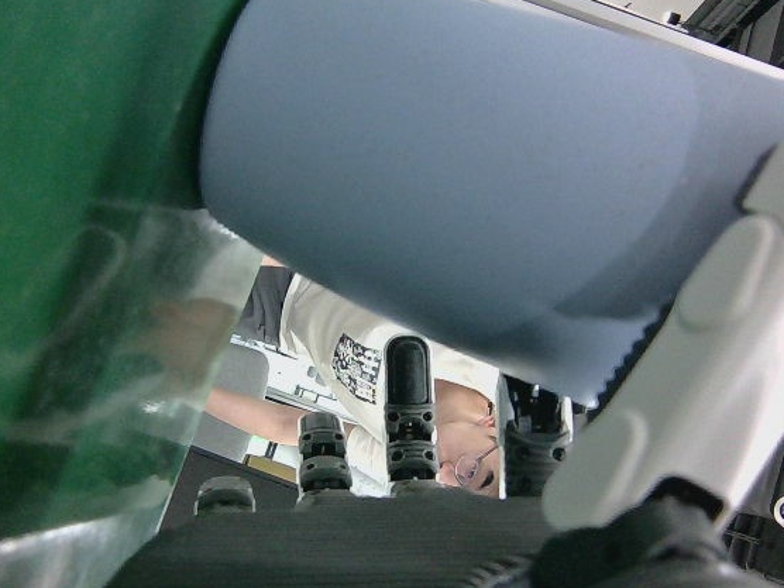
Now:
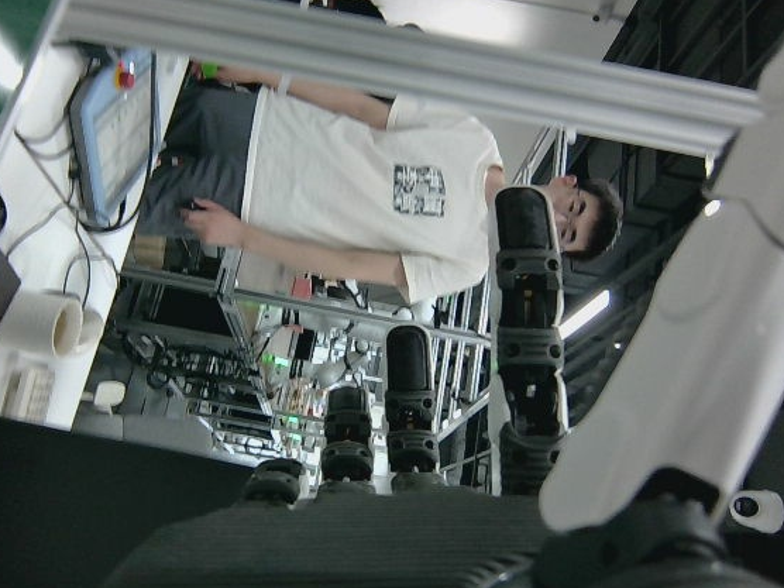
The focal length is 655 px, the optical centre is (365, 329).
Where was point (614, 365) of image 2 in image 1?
on the gripper
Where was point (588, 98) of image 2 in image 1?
out of view
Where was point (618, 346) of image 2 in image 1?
on the gripper
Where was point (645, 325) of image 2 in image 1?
on the gripper
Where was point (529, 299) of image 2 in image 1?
moved
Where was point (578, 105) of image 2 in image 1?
out of view
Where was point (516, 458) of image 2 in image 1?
on the gripper
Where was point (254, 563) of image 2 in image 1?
on the gripper
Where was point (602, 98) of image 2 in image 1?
out of view
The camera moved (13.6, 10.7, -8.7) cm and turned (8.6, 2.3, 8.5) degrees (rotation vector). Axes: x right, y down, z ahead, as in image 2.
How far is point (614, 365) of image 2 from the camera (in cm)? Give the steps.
In image 1: it moves with the camera, so can't triangulate
Depth by eye ≈ 9.7 cm
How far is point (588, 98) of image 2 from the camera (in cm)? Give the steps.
In image 1: out of view, so can't triangulate
Depth by eye ≈ 58.7 cm
